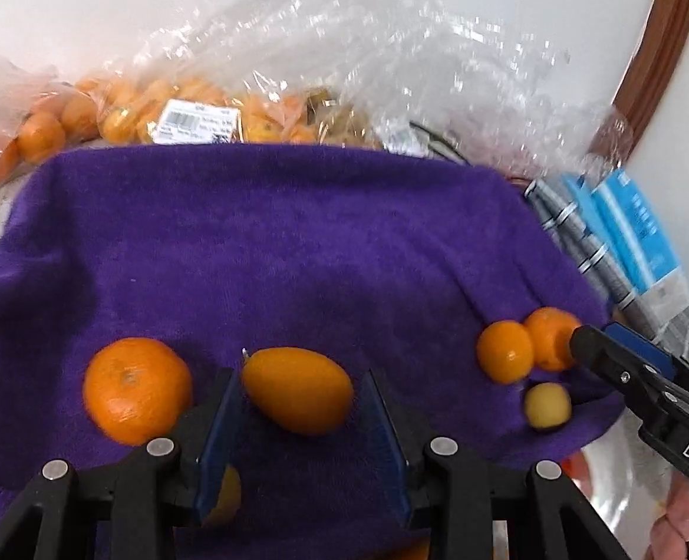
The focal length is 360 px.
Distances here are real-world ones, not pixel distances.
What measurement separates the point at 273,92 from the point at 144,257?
0.164 m

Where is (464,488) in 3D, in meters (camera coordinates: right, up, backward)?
(0.026, -0.043, -0.064)

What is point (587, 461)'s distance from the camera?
17.2 cm

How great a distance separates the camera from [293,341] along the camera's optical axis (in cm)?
16.4

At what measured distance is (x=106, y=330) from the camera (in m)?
0.134

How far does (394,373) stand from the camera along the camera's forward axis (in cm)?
16.9

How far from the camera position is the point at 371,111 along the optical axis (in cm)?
27.1

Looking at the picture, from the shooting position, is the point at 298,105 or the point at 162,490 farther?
the point at 298,105

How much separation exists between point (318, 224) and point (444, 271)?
85mm

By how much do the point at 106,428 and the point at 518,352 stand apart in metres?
0.187

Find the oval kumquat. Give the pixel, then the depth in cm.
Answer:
(299, 390), 12.4 cm

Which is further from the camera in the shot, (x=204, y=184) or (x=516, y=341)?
(x=204, y=184)

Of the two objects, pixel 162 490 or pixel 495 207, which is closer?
pixel 162 490

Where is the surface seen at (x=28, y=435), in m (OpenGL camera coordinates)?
(-0.110, -0.056, -0.083)

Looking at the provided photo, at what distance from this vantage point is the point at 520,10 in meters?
0.307

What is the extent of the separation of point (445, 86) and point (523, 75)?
4.42 inches

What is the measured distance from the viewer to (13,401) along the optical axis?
0.272ft

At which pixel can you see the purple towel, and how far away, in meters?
[284,243], 0.202 meters

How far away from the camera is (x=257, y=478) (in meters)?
0.119
